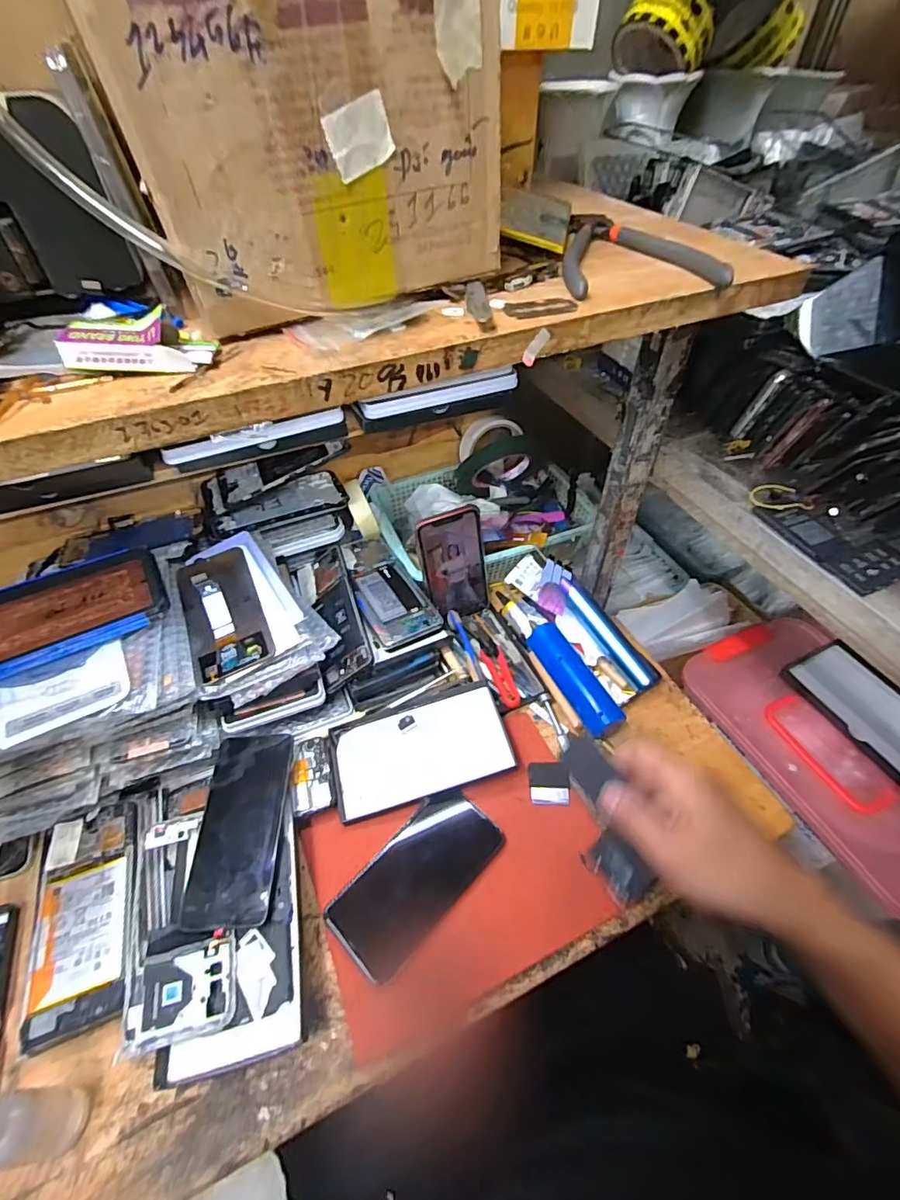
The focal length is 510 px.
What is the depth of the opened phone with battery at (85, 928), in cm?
42.5
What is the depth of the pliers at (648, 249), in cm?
33.5
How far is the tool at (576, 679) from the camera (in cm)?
56.0
